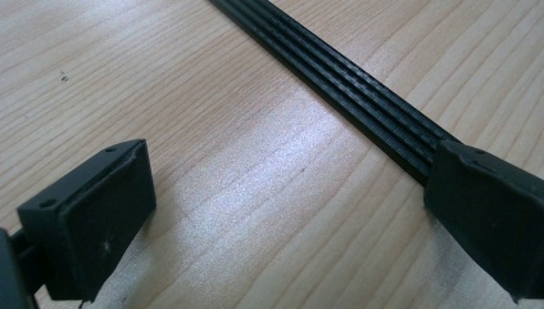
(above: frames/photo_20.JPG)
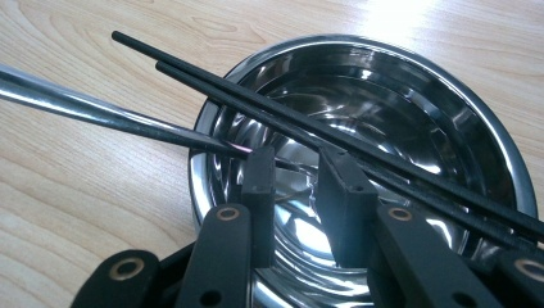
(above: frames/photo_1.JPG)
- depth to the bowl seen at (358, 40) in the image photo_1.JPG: 136 mm
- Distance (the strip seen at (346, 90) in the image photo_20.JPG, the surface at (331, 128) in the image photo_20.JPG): 16 mm
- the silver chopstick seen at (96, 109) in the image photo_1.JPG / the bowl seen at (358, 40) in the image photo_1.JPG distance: 117 mm
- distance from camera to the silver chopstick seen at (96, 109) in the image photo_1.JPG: 87 mm
